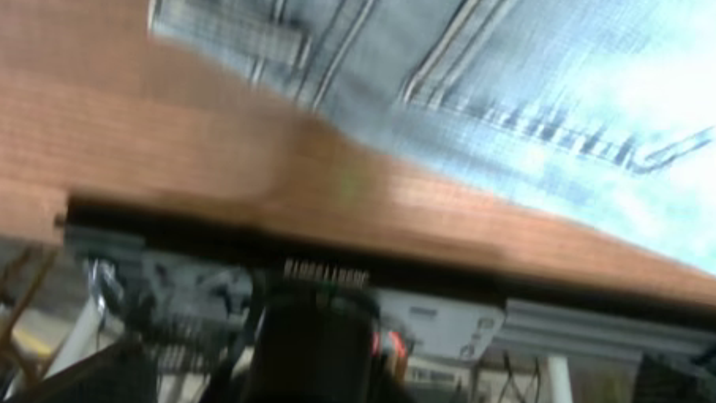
- lens-to-spot at pixel (704, 293) distance: 27.5 centimeters
- more distant of the spot at pixel (261, 155) / the spot at pixel (166, 282): the spot at pixel (166, 282)
- depth at the spot at pixel (318, 188): 26.0 centimeters
- deeper of the spot at pixel (440, 250) and the spot at pixel (160, 127): the spot at pixel (440, 250)
- the spot at pixel (131, 241) range from camera: 29.3 centimeters
